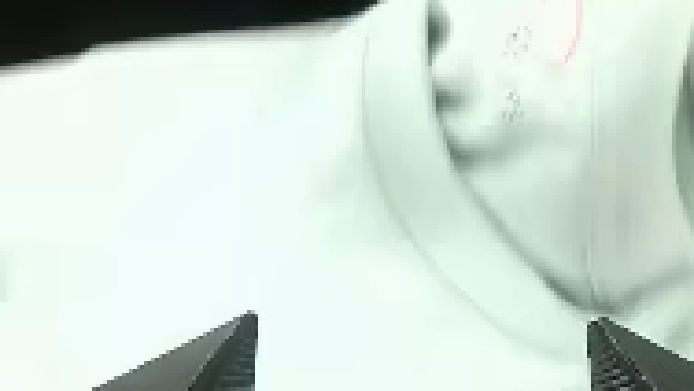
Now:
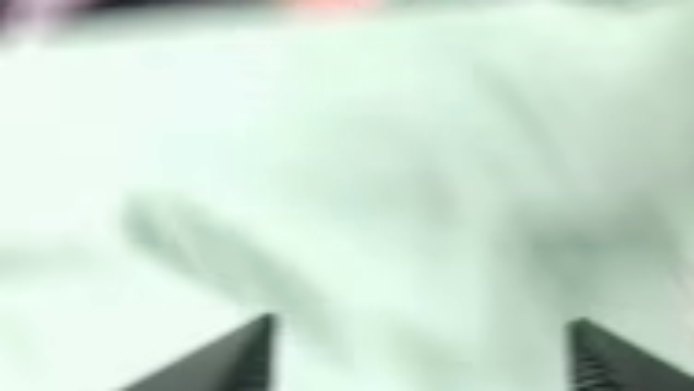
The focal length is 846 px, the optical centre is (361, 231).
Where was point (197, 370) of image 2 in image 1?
on the gripper
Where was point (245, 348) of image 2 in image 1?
on the gripper
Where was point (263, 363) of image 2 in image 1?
on the gripper
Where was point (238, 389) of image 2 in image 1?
on the gripper
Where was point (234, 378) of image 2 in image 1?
on the gripper
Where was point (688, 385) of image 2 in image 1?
on the gripper
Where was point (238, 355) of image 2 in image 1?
on the gripper
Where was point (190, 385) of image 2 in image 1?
on the gripper
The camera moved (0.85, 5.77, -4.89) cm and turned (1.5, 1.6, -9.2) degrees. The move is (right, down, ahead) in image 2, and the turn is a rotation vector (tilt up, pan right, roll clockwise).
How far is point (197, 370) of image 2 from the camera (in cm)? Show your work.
In image 1: it moves with the camera, so can't triangulate
Estimated depth ≈ 14.4 cm
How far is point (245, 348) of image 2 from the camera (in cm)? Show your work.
In image 1: it moves with the camera, so can't triangulate
Estimated depth ≈ 15.9 cm
